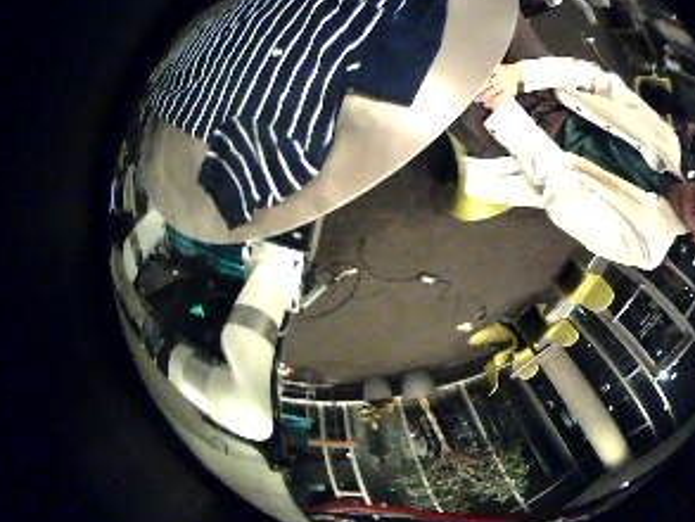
Taking 7 centimetres as the threshold, is the spot at pixel <523, 86> beyond it from the camera? Answer: yep
Could you estimate how far the spot at pixel <525, 188> is from the camera? I need it in cm. Answer: 28.7
Work out how far the spot at pixel <402, 368> is from the camera's viewpoint. I need it in cm. Answer: 241.5
Estimate how far the spot at pixel <584, 193> lies from the spot at pixel <527, 176> in the physical scene. I need it in cm. Answer: 14.9
Tell me the distance from the viewpoint to the spot at pixel <584, 193>. I need it in cm. Answer: 12.1
How far is the spot at pixel <489, 357> from the spot at pixel <402, 368>? I need it in cm. Answer: 171.4
